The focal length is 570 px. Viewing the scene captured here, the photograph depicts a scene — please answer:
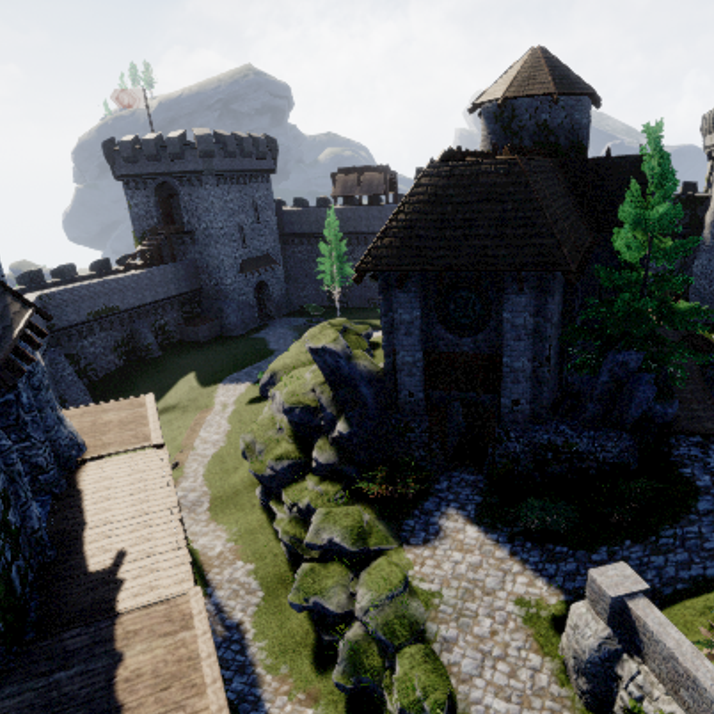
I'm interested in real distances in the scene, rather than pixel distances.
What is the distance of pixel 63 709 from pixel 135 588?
291 centimetres

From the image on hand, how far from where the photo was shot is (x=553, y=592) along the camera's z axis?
47.9 ft

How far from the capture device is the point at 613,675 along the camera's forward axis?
1129cm

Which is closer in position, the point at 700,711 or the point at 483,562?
the point at 700,711

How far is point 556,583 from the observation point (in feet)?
48.6

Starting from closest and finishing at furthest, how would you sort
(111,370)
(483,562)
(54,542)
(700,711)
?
(700,711) → (54,542) → (483,562) → (111,370)

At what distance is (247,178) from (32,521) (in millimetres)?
50064

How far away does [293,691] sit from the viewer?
15.1 metres

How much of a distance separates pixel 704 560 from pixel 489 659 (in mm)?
6077

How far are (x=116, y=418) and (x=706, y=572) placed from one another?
18668 mm

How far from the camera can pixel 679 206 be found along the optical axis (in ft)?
58.6

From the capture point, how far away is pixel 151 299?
51293 mm

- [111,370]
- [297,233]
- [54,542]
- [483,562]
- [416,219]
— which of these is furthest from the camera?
[297,233]

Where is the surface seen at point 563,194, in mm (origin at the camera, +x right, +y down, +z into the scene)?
(8690, -6653, 24044)

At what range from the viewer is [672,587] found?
13.0 meters

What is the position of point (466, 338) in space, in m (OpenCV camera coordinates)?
(3.80, -0.57, 19.51)

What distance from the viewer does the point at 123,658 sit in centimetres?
934

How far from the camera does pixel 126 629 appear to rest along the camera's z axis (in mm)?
10005

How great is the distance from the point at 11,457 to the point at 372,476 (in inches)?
420

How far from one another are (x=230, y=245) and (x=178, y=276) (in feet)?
17.9

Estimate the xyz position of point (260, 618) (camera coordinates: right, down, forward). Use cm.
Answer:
(-316, 863, 1806)

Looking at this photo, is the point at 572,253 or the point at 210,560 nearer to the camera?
the point at 572,253

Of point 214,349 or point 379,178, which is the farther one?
point 379,178
